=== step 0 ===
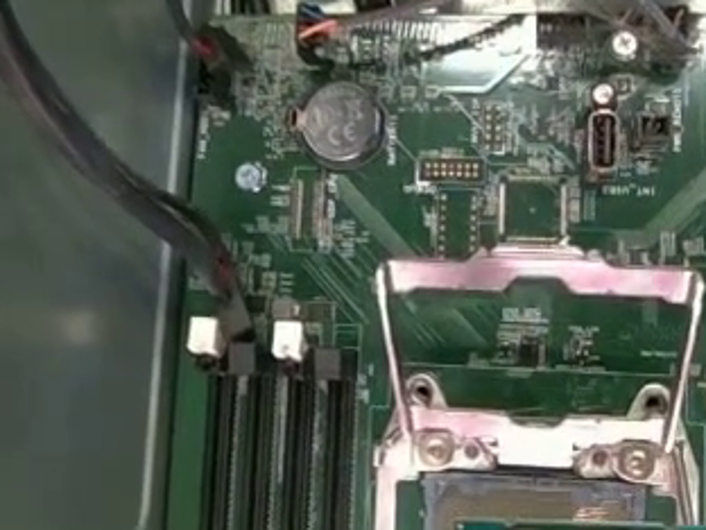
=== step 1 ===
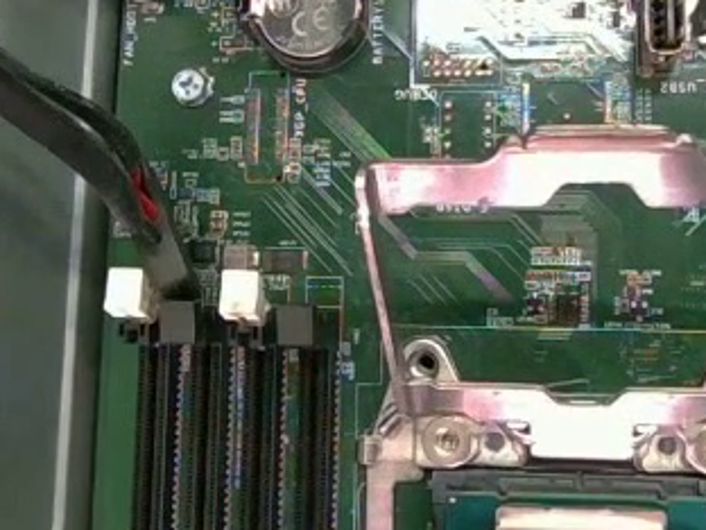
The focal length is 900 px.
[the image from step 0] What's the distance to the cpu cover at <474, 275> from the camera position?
about 17.1 centimeters
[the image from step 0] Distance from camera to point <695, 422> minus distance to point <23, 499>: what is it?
about 3.2 centimeters
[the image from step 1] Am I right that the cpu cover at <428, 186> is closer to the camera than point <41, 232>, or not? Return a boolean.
true
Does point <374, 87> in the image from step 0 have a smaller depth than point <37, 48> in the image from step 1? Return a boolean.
false
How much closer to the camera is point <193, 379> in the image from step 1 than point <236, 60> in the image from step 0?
5.7 centimeters
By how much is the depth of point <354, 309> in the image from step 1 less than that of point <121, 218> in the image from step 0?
4.0 centimeters
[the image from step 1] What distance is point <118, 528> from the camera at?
about 17.4 centimeters
